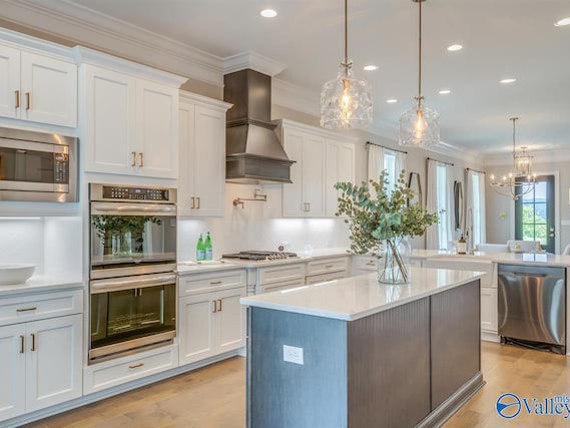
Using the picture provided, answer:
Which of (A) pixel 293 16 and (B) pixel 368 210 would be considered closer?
(B) pixel 368 210

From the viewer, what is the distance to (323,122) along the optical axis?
10.4 feet

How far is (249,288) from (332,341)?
2.30 meters

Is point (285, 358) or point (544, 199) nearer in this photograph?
point (285, 358)

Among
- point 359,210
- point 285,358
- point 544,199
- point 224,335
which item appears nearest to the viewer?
point 285,358

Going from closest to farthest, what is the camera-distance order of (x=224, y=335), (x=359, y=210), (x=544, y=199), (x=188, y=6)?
(x=359, y=210)
(x=188, y=6)
(x=224, y=335)
(x=544, y=199)

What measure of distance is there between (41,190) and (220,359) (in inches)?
88.6

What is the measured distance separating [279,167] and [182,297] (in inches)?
71.4

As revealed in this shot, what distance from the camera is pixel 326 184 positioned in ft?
19.4

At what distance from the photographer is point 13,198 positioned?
2895 mm

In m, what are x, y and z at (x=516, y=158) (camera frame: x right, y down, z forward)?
(4.45, -1.06, 8.83)

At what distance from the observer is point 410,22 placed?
3812 millimetres

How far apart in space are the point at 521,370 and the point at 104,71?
4.35 m

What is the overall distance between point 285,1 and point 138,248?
2215 mm

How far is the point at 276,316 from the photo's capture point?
2384mm

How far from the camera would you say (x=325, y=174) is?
589 cm

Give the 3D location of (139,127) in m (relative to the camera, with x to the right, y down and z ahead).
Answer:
(-1.17, -0.69, 3.59)

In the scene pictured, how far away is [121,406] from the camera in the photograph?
3269 millimetres

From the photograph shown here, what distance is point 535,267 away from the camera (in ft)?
15.7

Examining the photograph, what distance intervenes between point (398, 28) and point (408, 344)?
269cm

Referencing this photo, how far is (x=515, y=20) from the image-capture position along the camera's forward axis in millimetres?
3799

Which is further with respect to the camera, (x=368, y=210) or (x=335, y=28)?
(x=335, y=28)

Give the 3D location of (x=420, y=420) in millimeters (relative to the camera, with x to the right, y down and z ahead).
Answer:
(834, 1274, 2813)
